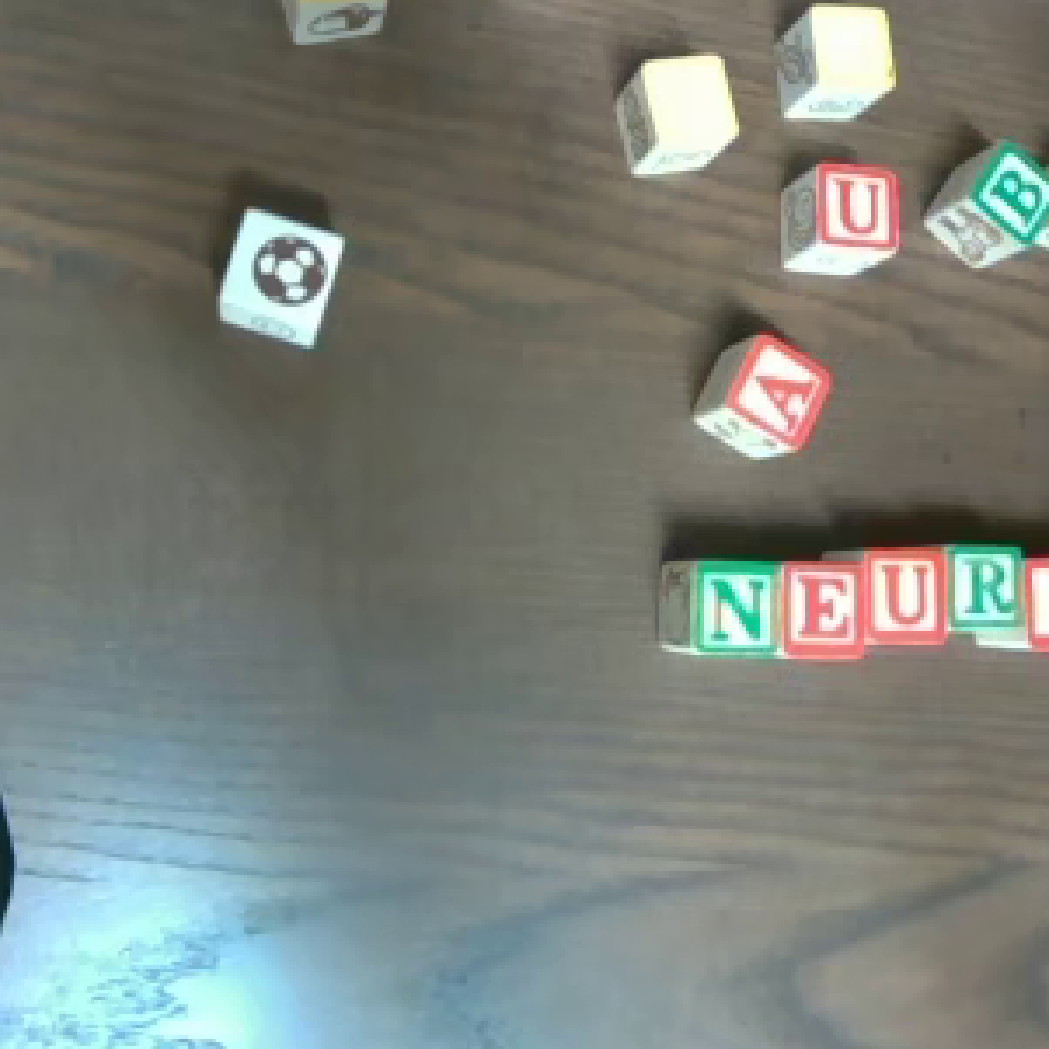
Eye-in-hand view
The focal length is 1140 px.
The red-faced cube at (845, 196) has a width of 1.5 inches.
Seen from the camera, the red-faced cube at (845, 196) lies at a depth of 15.3 inches.
